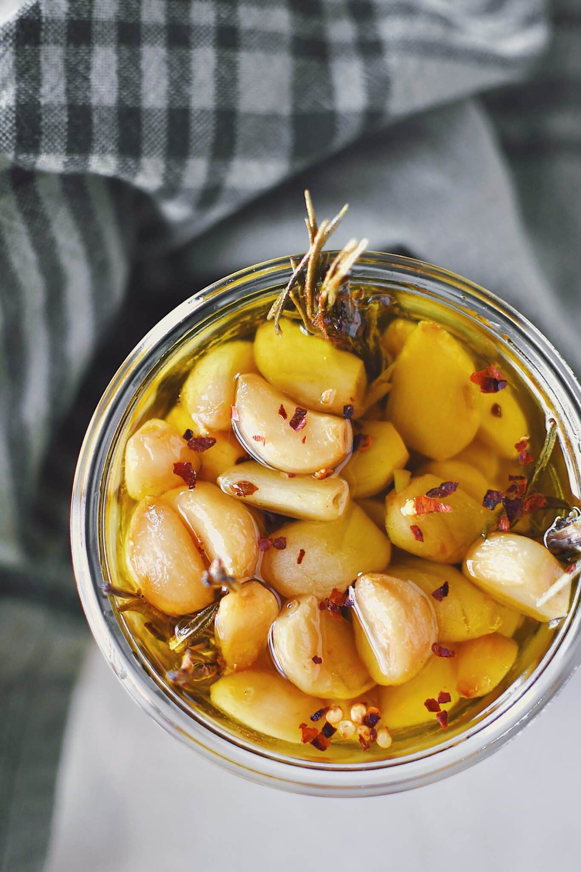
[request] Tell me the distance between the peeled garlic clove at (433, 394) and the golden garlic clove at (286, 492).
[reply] about 3.0 centimetres
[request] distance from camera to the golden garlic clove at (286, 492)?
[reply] about 18.8 centimetres
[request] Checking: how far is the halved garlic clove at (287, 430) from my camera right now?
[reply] about 18.7 centimetres
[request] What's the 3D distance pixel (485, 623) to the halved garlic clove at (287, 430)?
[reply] about 4.5 centimetres
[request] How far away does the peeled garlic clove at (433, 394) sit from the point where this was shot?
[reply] about 19.3 centimetres
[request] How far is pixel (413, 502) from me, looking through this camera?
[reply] about 18.7 centimetres
